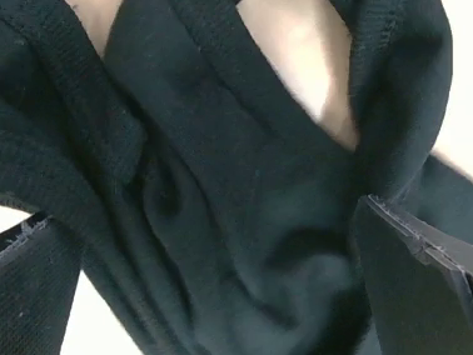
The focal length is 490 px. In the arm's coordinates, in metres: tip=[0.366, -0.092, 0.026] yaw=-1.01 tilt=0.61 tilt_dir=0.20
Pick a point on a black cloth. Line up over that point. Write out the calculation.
Black cloth: pixel (203, 198)
Spot straight below the gripper: (221, 200)
Gap right in the image ≈ -0.005 m
Gap up in the image ≈ 0.001 m
Image right, in the arm's axes = (cos(yaw), sin(yaw)) = (cos(-1.01), sin(-1.01)) = (0.532, -0.847)
Image up, in the arm's axes = (-sin(yaw), cos(yaw)) = (0.847, 0.532)
Move = gap right × image right + gap up × image up = -0.005 × (0.532, -0.847) + 0.001 × (0.847, 0.532) = (-0.002, 0.005) m
New position = tip + move = (0.366, -0.092) + (-0.002, 0.005) = (0.364, -0.087) m
Length of the move = √((-0.002)² + 0.005²) = 0.005 m
Lined up before moving (within 0.02 m)? 0.005 < 0.02, so yes
